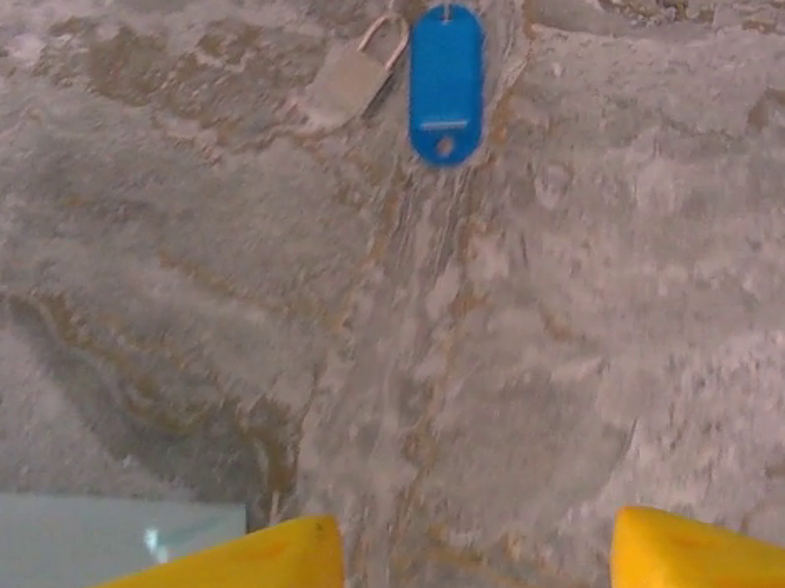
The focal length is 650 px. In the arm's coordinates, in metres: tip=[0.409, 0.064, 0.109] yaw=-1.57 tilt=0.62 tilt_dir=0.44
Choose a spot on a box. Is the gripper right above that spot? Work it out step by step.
Box: pixel (67, 555)
Spot straight below the gripper: (572, 459)
Offset right in the image ≈ -0.179 m
Offset up in the image ≈ -0.037 m
Image right, in the arm's axes = (cos(yaw), sin(yaw)) = (cos(-1.57), sin(-1.57)) = (0.001, -1.000)
Image up, in the arm's axes = (-sin(yaw), cos(yaw)) = (1.000, 0.001)
Move = offset right × image right + offset up × image up = -0.179 × (0.001, -1.000) + (-0.037) × (1.000, 0.001) = (-0.037, 0.179) m
Goal = tip + move = (0.409, 0.064) + (-0.037, 0.179) = (0.372, 0.243) m
Distance to move = √((-0.037)² + 0.179²) = 0.183 m
Lined up (within 0.02 m)? 0.183 ≥ 0.02, so no
